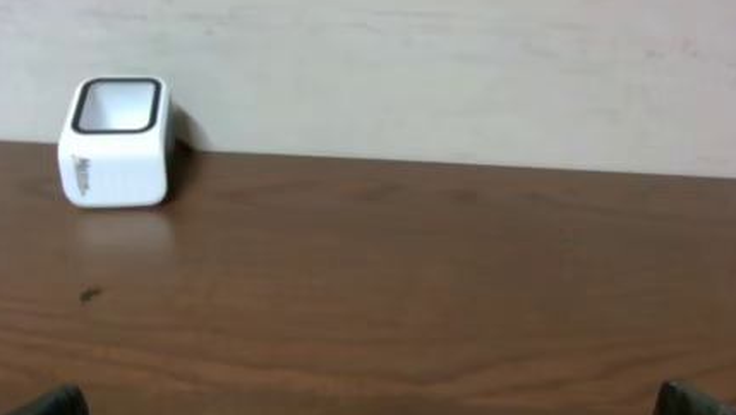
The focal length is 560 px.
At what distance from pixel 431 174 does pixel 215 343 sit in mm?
312

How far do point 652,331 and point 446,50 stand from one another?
0.31 metres

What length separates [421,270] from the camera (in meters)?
0.43

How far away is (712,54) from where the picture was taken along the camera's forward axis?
0.54 m

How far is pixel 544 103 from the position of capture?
22.34 inches

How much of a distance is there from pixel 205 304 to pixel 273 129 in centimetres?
25.8

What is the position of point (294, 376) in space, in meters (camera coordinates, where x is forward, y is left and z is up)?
(0.326, 0.044, -0.101)

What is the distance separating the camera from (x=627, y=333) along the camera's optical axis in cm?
37.7

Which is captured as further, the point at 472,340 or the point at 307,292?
the point at 307,292

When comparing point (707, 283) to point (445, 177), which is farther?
point (445, 177)

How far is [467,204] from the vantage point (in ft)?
1.73

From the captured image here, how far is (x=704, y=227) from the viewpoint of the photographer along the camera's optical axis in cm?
51.4

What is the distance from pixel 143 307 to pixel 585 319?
0.31 metres

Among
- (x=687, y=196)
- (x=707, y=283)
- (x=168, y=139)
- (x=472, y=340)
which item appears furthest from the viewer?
(x=687, y=196)

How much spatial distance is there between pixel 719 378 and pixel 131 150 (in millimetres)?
459

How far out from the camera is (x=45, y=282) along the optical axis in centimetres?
39.2

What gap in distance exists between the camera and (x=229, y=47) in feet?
1.81

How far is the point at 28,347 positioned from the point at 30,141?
1.157ft

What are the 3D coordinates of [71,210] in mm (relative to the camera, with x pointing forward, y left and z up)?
(484, 260, -2)

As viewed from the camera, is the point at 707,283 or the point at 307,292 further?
the point at 707,283

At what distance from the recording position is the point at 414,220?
19.66 inches

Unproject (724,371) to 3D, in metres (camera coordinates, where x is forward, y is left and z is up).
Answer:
(0.349, -0.227, -0.104)

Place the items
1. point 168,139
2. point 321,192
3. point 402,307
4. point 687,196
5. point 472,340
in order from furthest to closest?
1. point 687,196
2. point 321,192
3. point 168,139
4. point 402,307
5. point 472,340
